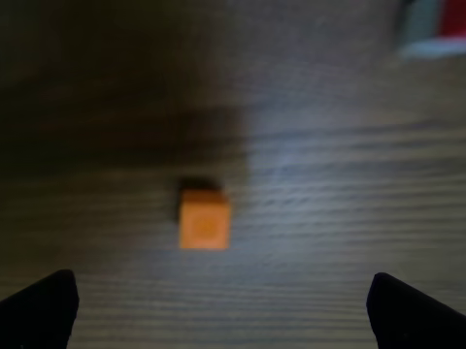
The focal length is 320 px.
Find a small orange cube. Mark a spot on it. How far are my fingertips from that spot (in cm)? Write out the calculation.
Where the fingertips would meet: at (219, 291), depth: about 9.7 cm
Small orange cube: at (204, 207), depth: about 17.5 cm
Forward = object depth - fingertip depth = 17.5 - 9.7 = 7.8 cm
Right of the fingertips: about -0.9 cm
Down from the fingertips: about -1.8 cm
Distance = sqrt(forward^2 + right^2 + down^2) = sqrt(7.8^2 + (-0.9)^2 + (-1.8)^2) = 8.1 cm
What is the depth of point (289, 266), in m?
0.213
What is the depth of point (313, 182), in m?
0.203
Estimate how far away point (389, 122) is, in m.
0.201
